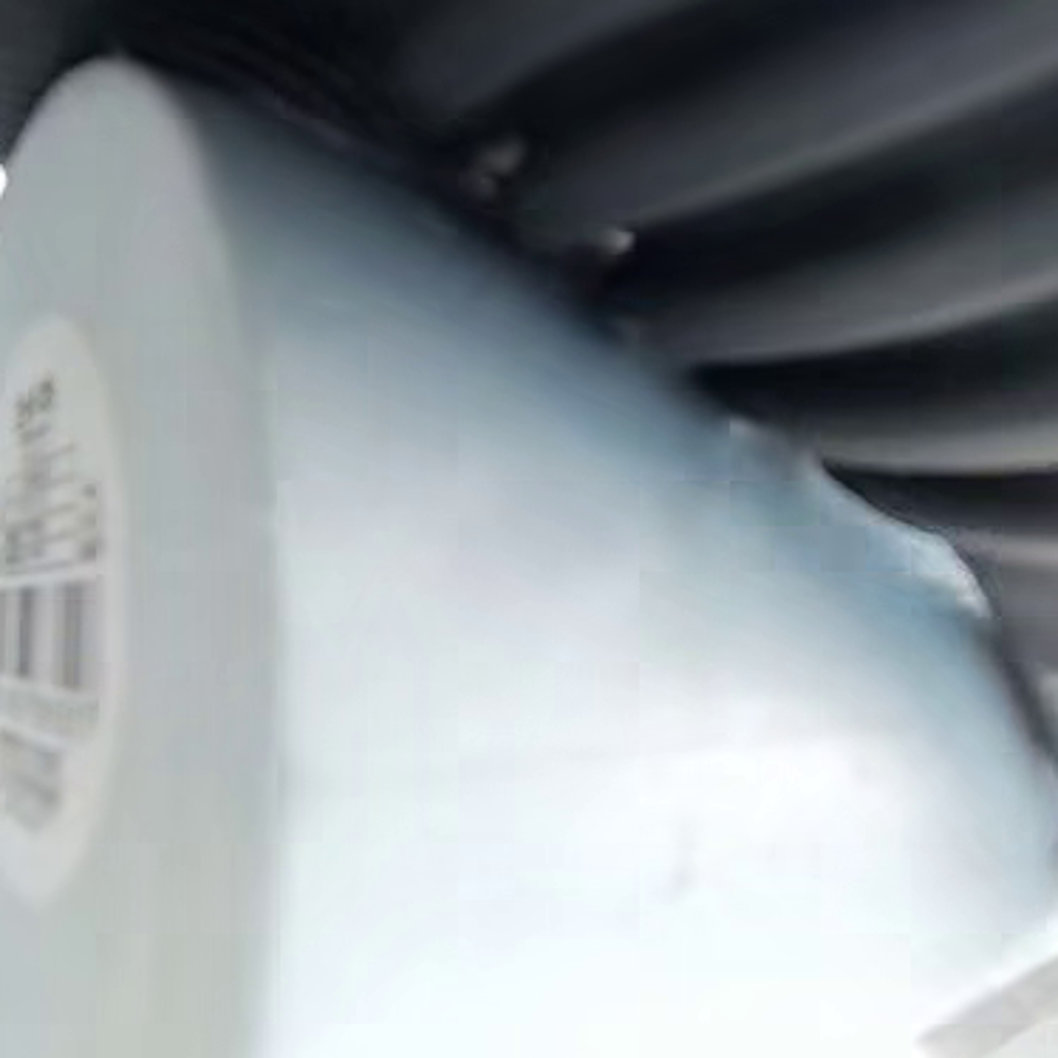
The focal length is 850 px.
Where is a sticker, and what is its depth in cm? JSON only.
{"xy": [52, 493], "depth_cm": 7.2}
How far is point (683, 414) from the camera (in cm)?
7.1
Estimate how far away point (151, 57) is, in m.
0.067
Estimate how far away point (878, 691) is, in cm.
7.3
